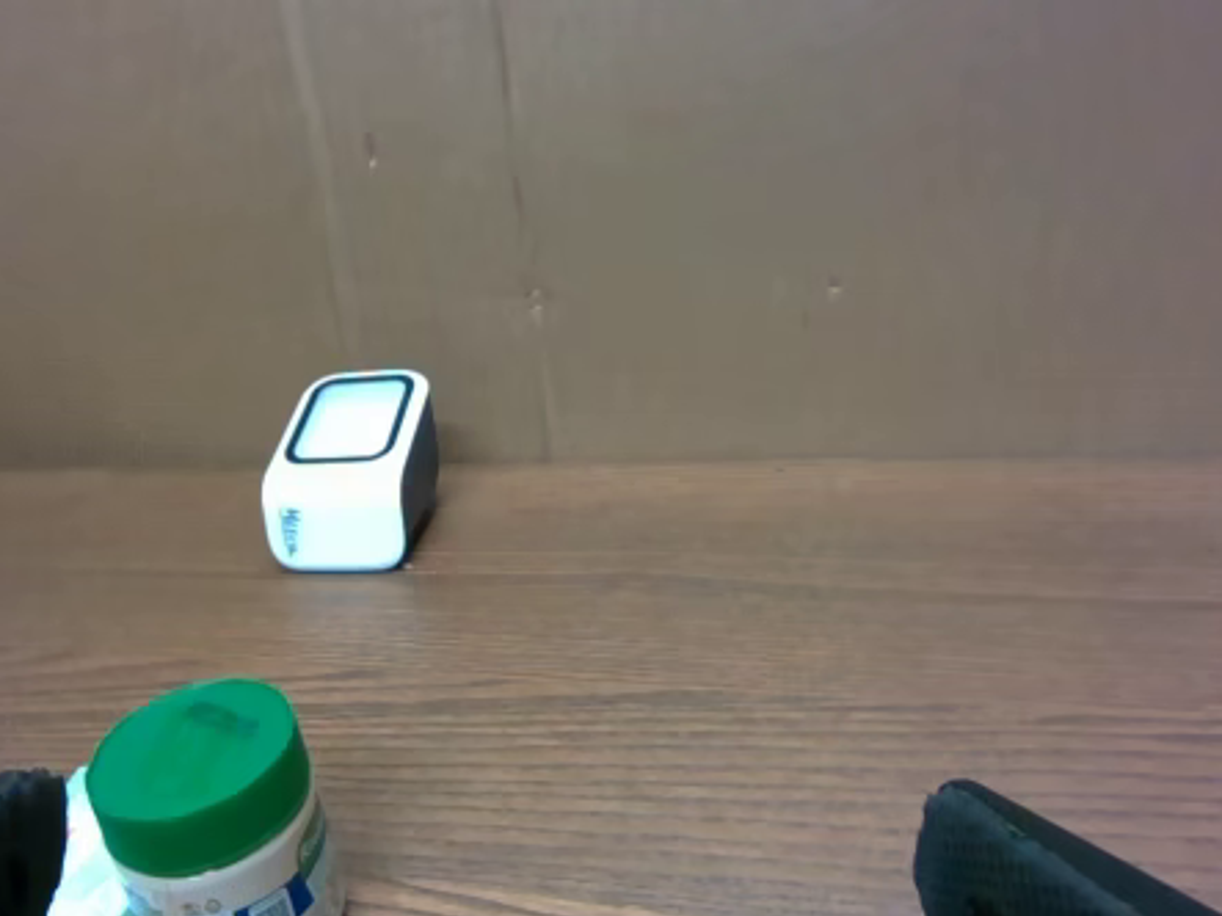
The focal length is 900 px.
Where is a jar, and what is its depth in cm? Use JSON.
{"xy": [199, 776], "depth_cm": 26.7}
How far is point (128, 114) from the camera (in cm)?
63.3
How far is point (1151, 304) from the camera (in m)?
0.505
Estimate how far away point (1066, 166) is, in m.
0.489
